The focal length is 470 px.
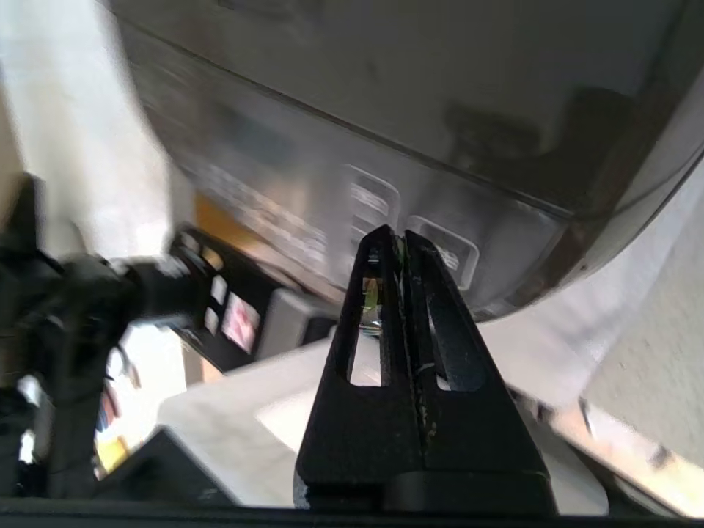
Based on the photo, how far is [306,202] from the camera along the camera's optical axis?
0.607 ft

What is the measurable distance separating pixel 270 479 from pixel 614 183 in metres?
0.235

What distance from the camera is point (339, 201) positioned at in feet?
0.565

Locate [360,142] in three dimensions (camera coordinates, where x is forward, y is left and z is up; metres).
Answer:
(0.156, -0.003, 0.040)

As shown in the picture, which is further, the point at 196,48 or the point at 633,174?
the point at 196,48

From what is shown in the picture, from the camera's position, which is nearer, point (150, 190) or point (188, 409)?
point (188, 409)

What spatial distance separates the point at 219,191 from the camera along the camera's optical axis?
0.732 ft

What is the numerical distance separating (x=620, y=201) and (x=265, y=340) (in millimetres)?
495

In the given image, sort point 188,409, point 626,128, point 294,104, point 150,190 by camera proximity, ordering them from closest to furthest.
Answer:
point 626,128 < point 294,104 < point 188,409 < point 150,190

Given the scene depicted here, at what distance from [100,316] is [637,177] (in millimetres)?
539

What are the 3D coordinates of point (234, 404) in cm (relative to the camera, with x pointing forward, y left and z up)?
(31.9, 8.0, -9.5)

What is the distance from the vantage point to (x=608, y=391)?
1.145 feet

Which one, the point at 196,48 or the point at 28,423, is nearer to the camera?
the point at 196,48

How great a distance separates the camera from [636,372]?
329 mm

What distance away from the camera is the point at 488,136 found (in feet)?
0.413

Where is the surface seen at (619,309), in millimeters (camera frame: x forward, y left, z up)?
(318, -181, -31)

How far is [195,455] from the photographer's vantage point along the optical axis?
0.267 metres

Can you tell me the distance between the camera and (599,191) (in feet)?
0.376

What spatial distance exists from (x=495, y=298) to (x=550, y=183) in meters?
0.041

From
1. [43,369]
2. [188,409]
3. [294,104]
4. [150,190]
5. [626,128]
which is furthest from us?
[150,190]

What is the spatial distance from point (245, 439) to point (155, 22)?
23.2 centimetres

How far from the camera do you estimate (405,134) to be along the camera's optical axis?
143 mm

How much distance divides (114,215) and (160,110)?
2.228 ft
